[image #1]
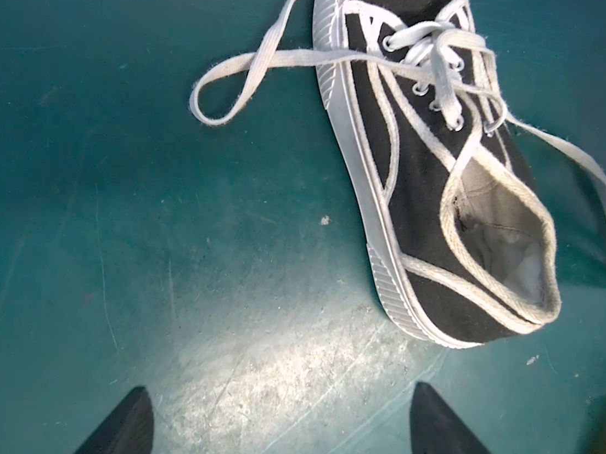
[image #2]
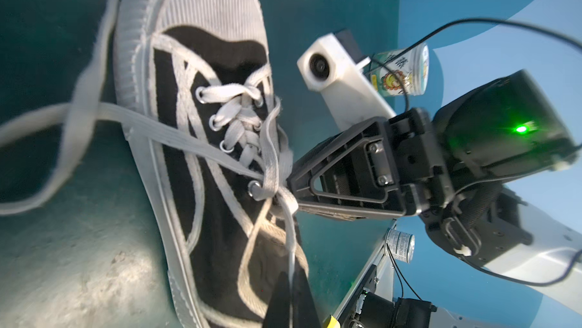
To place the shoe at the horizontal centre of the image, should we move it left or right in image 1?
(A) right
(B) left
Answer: B
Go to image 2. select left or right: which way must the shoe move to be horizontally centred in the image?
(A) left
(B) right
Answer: B
